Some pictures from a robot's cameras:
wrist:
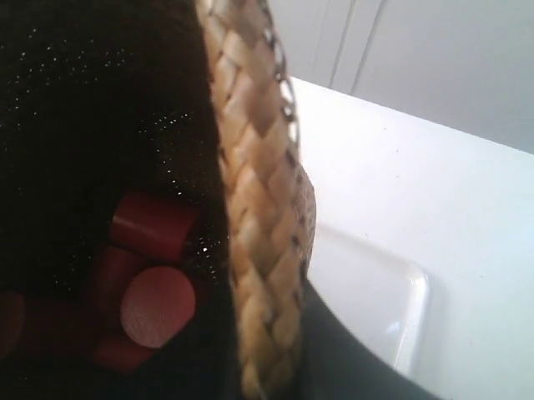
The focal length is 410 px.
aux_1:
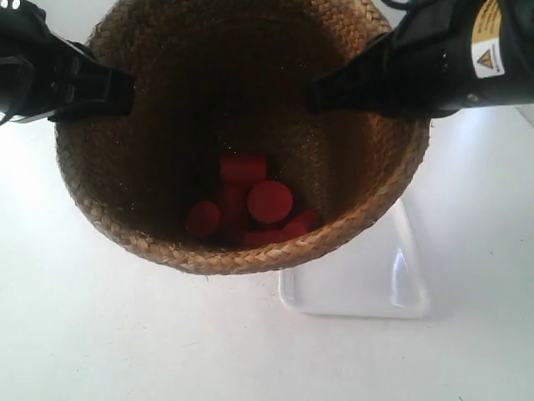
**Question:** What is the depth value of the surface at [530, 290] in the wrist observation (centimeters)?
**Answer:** 48cm.

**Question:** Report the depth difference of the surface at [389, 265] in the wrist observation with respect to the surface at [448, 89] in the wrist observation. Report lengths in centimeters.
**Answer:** -14cm.

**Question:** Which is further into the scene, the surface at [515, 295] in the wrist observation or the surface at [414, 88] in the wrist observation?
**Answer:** The surface at [414, 88] in the wrist observation.

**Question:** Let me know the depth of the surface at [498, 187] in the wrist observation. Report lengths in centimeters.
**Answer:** 57cm.

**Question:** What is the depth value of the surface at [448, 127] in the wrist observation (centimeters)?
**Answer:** 66cm.

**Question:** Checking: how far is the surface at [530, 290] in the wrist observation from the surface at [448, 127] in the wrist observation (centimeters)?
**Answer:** 28cm.

